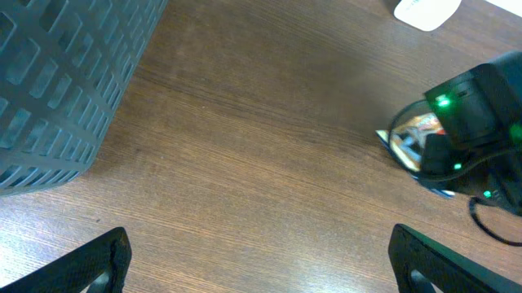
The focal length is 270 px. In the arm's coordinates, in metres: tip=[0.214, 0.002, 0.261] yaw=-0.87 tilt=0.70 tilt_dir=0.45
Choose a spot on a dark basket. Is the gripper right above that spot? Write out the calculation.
Dark basket: at (73, 41)
Where the gripper would land: (218, 214)
Gap right in the image ≈ -0.117 m
Gap up in the image ≈ 0.123 m
Image right, in the arm's axes = (cos(yaw), sin(yaw)) = (cos(-0.87), sin(-0.87)) = (0.645, -0.764)
Image up, in the arm's axes = (-sin(yaw), cos(yaw)) = (0.764, 0.645)
Move = gap right * image right + gap up * image up = -0.117 * (0.645, -0.764) + 0.123 * (0.764, 0.645) = (0.019, 0.169) m
New position = tip + move = (0.214, 0.002) + (0.019, 0.169) = (0.233, 0.171) m
Length of the move = sqrt(0.019^2 + 0.169^2) = 0.170 m
Lined up (within 0.02 m)? 0.170 >= 0.02, so no
